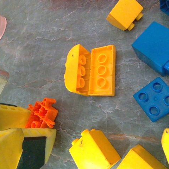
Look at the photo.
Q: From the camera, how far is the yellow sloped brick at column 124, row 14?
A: About 16.3 cm
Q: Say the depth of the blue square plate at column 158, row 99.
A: About 12.3 cm
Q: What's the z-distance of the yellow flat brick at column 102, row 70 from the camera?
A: About 17.5 cm
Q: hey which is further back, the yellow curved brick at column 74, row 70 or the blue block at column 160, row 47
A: The yellow curved brick
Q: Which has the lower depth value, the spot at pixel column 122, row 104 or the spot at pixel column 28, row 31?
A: The spot at pixel column 122, row 104
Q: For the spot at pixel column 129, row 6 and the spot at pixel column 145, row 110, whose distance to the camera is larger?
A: The spot at pixel column 129, row 6
